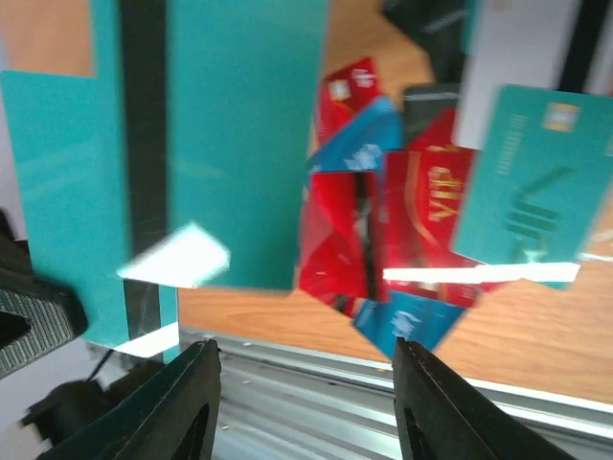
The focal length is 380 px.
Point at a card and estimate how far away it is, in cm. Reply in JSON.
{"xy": [543, 168], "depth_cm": 16.6}
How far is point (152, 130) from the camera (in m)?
0.090
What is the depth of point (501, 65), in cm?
16.6
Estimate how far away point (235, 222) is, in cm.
9.7
